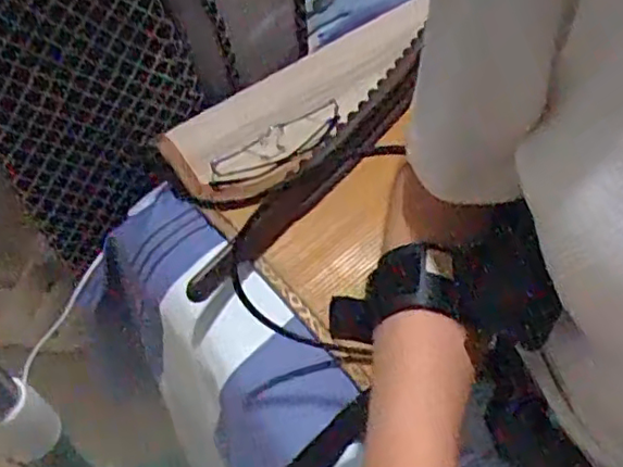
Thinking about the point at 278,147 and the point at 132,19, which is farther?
the point at 278,147

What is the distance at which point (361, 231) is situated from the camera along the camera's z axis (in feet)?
1.784

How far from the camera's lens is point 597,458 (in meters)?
0.287

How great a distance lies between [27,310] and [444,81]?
0.876 meters

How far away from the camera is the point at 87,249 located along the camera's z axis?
0.668 m

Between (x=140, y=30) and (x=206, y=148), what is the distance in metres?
0.112

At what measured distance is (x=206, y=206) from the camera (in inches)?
22.59

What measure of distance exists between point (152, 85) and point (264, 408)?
28.8 centimetres

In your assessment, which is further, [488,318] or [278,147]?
[278,147]

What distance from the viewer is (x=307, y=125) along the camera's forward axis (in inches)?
23.94

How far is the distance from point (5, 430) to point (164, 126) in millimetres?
301

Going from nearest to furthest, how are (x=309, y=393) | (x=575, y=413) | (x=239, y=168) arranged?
(x=575, y=413) → (x=309, y=393) → (x=239, y=168)

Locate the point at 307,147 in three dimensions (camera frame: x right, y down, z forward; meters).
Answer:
(-0.004, -0.078, 0.611)

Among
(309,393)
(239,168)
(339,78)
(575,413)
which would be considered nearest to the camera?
(575,413)

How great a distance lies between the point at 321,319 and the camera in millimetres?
515

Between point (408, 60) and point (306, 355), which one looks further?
point (408, 60)

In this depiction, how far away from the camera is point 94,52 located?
0.529 metres

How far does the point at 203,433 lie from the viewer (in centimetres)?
68.8

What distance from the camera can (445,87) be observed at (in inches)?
11.05

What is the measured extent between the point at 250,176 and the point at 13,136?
7.64 inches

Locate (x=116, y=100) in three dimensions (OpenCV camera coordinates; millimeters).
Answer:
(-166, -114, 577)

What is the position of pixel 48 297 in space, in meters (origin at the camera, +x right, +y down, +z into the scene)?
(-0.407, 0.098, 1.047)

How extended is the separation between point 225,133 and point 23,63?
171 millimetres
